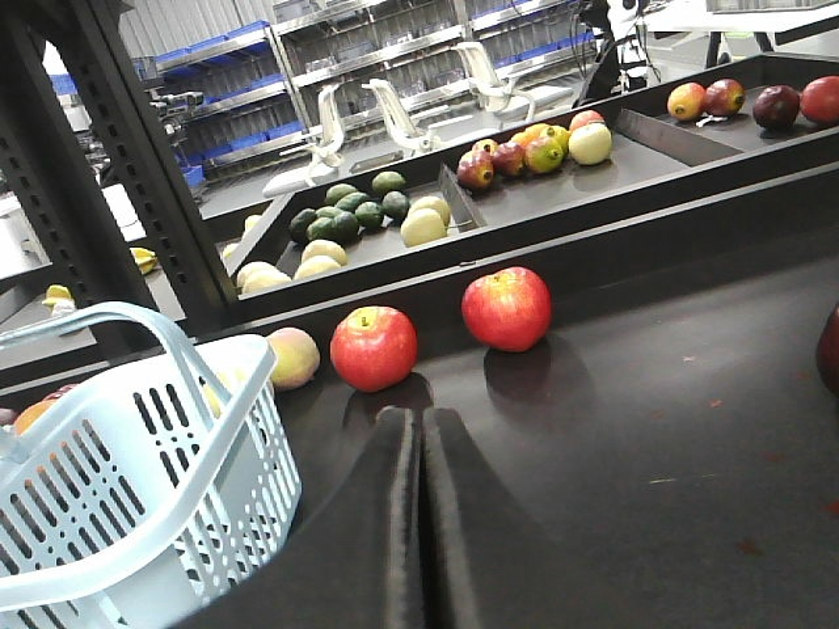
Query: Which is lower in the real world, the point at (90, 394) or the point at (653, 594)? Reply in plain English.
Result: Of the point at (90, 394) and the point at (653, 594), the point at (653, 594) is lower.
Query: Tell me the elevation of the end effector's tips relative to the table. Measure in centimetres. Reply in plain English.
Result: The tool tip's height over the table is 27.9 centimetres.
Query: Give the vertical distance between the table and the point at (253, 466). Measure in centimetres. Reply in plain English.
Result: Measured up from the table, the point at (253, 466) is at 8.9 centimetres.
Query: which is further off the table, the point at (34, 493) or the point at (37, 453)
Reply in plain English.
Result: Of the point at (34, 493) and the point at (37, 453), the point at (37, 453) is higher.
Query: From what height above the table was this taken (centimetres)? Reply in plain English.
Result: The camera is 35.0 centimetres above the table.
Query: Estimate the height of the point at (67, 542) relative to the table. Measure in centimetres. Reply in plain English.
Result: Measured up from the table, the point at (67, 542) is at 6.9 centimetres.
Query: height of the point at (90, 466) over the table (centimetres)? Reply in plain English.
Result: Relative to the table, the height of the point at (90, 466) is 9.5 centimetres.
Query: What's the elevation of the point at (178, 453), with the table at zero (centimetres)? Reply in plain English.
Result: The point at (178, 453) is 5.4 centimetres above the table.
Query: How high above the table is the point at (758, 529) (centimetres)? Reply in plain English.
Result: The point at (758, 529) is 0.0 centimetres above the table.
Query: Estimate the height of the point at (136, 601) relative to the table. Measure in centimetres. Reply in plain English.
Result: Measured up from the table, the point at (136, 601) is at 11.4 centimetres.
